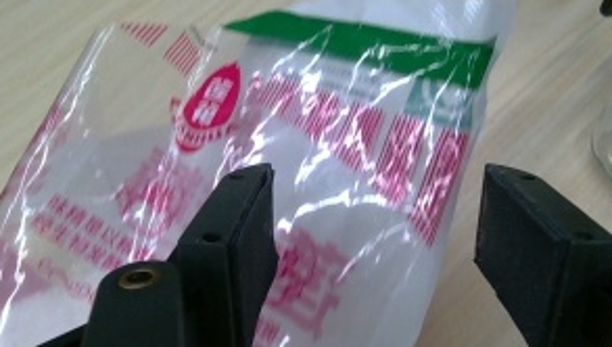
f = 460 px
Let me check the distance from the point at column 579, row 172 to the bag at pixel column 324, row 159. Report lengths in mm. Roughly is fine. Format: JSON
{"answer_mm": 98}
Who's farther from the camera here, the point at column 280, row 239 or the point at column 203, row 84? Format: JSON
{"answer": "point at column 203, row 84"}
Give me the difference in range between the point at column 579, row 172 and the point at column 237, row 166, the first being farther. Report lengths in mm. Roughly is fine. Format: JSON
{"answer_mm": 27}
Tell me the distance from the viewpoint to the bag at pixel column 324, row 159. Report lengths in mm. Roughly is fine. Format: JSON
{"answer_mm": 117}
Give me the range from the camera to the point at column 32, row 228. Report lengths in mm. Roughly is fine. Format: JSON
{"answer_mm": 119}
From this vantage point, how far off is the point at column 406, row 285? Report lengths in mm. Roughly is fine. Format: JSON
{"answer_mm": 99}
